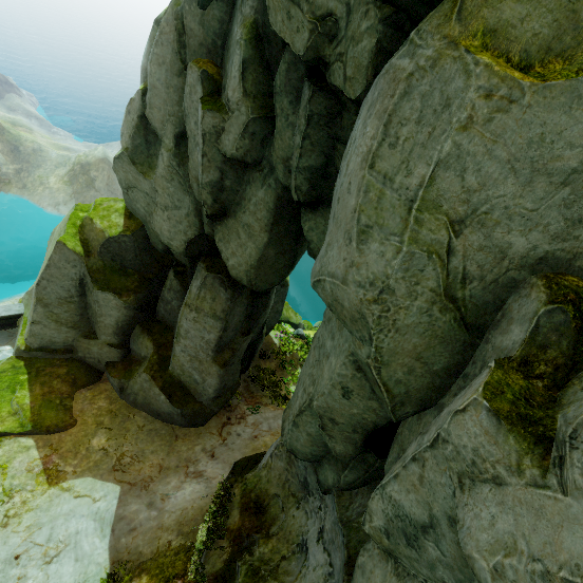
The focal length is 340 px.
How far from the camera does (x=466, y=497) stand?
97.5 inches

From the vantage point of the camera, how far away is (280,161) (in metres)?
7.22

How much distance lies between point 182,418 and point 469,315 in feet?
42.1

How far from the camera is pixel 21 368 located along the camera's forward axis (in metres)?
13.8

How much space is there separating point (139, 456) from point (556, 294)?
14.0 m

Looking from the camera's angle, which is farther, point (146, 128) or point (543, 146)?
point (146, 128)

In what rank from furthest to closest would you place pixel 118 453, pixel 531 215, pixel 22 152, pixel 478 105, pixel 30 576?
1. pixel 22 152
2. pixel 118 453
3. pixel 30 576
4. pixel 531 215
5. pixel 478 105

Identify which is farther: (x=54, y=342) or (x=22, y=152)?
(x=22, y=152)

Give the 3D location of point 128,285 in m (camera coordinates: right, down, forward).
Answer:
(-6.46, -0.19, 13.80)

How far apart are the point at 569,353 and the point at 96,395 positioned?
51.5 feet

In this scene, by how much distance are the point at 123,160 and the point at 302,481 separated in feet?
36.3

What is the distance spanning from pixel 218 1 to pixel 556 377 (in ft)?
32.5

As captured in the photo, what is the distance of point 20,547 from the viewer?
9.82m

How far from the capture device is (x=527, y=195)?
286cm

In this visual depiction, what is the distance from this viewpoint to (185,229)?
37.5 ft

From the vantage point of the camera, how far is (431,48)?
2889mm

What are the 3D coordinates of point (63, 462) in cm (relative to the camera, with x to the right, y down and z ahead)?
(-788, 596, 1179)

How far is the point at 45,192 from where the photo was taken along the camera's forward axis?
41.1 m

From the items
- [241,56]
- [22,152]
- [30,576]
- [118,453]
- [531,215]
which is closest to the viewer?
[531,215]

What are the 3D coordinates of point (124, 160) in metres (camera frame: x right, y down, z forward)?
(-5.39, -4.22, 11.45)

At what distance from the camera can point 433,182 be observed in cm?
290

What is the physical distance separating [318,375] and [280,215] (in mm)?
4658

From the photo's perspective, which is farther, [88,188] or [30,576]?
[88,188]
